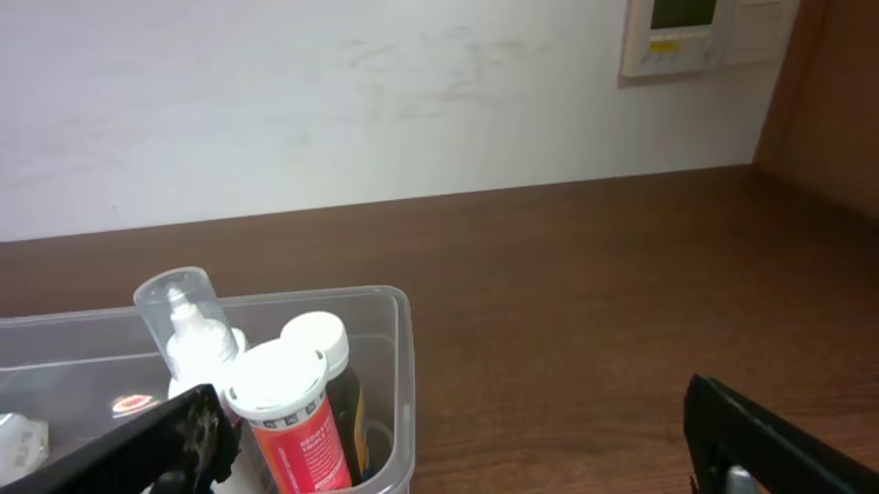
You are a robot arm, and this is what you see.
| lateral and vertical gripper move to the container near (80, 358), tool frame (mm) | 216 left and 103 down |
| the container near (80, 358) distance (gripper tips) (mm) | 278 |
